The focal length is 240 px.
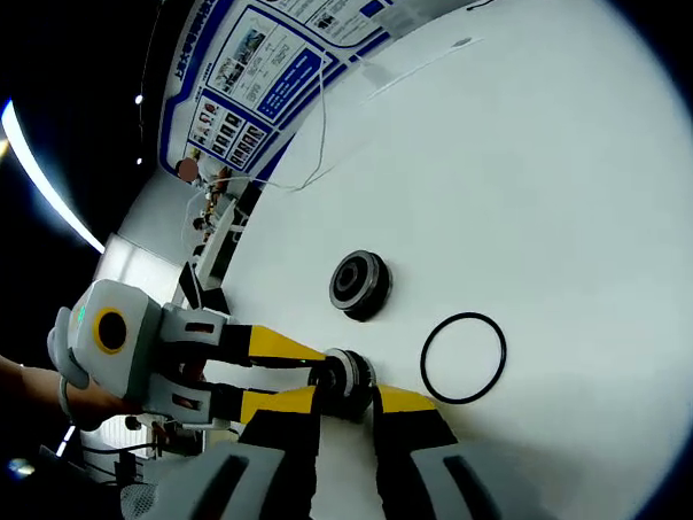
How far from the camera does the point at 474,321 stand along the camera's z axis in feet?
0.325

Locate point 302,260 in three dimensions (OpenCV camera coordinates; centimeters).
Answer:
(-4.9, 0.0, 26.4)

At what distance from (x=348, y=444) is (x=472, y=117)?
10.16 inches

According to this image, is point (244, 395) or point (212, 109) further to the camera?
point (212, 109)

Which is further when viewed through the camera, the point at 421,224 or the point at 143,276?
the point at 143,276

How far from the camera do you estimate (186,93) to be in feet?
6.356

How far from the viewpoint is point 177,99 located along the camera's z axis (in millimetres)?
1997

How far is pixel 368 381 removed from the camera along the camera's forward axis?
120 millimetres

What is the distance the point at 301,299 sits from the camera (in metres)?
0.228

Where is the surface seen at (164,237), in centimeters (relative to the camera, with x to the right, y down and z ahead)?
(-321.4, -45.5, 341.2)

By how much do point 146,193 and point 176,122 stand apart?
1.734m

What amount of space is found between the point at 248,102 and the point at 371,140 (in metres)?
2.681

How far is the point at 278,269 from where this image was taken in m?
0.307

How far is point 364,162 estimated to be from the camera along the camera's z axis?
0.265m

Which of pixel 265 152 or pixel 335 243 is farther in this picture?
pixel 265 152

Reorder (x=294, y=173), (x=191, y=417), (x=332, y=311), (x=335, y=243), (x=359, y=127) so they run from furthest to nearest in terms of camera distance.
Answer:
(x=294, y=173)
(x=359, y=127)
(x=335, y=243)
(x=332, y=311)
(x=191, y=417)

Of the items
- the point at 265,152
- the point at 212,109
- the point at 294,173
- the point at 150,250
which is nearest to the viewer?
the point at 294,173

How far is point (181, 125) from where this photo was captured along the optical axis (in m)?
2.439

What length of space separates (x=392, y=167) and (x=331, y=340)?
0.163 meters

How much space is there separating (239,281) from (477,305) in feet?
1.455

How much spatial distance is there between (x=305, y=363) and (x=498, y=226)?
130mm

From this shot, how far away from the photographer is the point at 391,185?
0.202 m

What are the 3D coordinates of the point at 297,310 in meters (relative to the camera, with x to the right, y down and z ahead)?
(-0.046, 0.048, 0.224)
